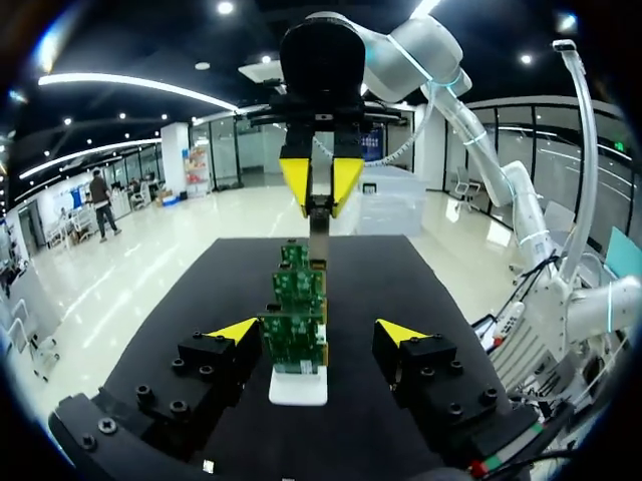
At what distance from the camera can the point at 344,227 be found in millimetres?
2705

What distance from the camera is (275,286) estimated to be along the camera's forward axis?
265 millimetres

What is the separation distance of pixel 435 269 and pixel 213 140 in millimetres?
6063

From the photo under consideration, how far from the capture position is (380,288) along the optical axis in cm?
46.2

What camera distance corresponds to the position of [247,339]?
0.087 m

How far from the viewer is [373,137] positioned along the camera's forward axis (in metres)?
4.437

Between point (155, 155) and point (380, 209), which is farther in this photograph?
point (155, 155)

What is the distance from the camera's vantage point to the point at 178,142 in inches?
170.91

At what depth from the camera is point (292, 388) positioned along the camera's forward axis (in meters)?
0.243

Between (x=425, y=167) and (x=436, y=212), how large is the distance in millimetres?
1915

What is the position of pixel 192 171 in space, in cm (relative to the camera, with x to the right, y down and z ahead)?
(-368.8, -202.9, 487.1)

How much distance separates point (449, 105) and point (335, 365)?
2.330 feet

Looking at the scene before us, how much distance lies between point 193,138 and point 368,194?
555.4 cm

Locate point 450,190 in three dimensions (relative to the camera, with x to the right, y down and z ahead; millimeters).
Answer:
(3432, -1426, 4810)

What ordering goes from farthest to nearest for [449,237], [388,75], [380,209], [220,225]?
1. [220,225]
2. [449,237]
3. [380,209]
4. [388,75]

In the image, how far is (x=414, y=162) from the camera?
4955 mm

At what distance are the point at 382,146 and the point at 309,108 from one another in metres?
5.129

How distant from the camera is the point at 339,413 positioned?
0.694 ft

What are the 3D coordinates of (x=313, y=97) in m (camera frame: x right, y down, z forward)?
(-0.008, -0.126, 0.151)

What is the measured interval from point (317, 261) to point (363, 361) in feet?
0.756

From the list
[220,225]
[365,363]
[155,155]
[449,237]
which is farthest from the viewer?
[155,155]

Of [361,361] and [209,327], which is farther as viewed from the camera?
[209,327]

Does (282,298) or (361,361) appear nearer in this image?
(282,298)
